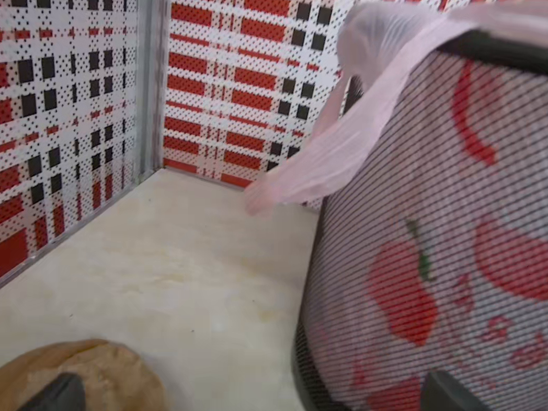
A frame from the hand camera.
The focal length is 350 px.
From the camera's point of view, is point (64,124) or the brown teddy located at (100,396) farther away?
Point (64,124)
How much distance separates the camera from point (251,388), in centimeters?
29.6 cm
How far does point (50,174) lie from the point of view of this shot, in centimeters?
42.0 cm
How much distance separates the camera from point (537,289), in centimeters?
16.4 cm
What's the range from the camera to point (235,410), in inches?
10.9 in
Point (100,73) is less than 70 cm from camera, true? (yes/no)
Yes
